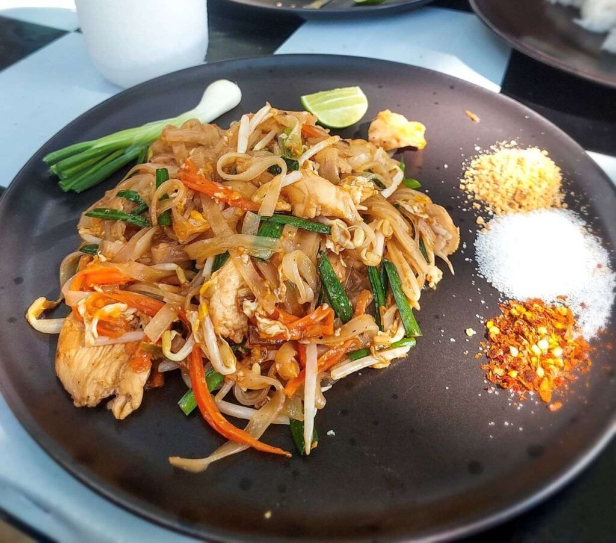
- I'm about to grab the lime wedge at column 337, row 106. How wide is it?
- 2.1cm
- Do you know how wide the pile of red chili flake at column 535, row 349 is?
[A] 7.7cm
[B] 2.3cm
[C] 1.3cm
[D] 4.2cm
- [D] 4.2cm
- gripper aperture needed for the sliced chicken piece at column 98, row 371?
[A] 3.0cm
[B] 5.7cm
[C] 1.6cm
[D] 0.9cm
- [A] 3.0cm
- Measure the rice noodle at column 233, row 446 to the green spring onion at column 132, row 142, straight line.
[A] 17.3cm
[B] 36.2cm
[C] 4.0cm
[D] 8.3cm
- [A] 17.3cm
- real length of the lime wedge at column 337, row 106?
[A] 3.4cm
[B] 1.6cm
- [A] 3.4cm
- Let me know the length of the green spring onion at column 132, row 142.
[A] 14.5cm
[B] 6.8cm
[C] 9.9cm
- [C] 9.9cm
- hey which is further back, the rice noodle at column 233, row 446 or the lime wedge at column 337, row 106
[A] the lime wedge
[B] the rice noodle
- [A] the lime wedge
